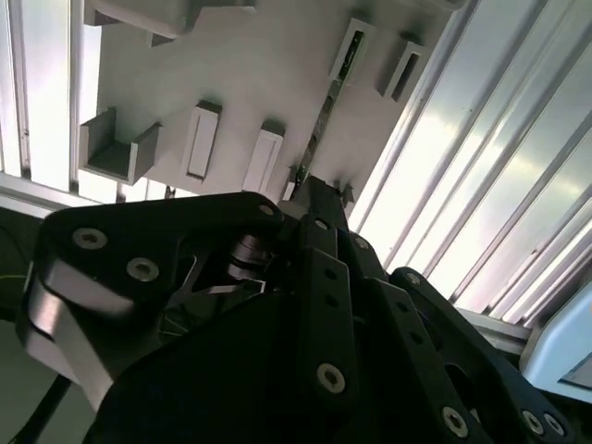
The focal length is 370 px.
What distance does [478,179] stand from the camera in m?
0.288

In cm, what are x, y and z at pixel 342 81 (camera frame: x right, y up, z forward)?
(3.0, 8.6, 22.9)

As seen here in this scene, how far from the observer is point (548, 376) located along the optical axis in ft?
1.159

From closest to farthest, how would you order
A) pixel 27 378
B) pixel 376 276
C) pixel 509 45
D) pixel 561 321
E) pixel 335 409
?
1. pixel 335 409
2. pixel 376 276
3. pixel 509 45
4. pixel 561 321
5. pixel 27 378

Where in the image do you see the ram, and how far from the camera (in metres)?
[324,111], 0.255 metres

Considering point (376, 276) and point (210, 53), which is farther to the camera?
point (210, 53)

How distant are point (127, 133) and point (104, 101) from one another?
2.6 cm

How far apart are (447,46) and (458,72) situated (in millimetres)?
19

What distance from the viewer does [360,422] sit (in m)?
0.067

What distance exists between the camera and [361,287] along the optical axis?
108 mm

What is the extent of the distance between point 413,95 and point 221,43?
135mm

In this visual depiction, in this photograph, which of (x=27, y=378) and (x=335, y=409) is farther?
(x=27, y=378)

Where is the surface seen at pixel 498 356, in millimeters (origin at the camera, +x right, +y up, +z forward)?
(55, -37, 99)

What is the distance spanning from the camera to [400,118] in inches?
10.46

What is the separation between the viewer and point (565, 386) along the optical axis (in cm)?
36.0

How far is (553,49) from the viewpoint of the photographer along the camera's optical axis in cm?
23.7

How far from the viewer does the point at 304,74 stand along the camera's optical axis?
0.245 meters

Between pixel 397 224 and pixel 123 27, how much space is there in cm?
24.9
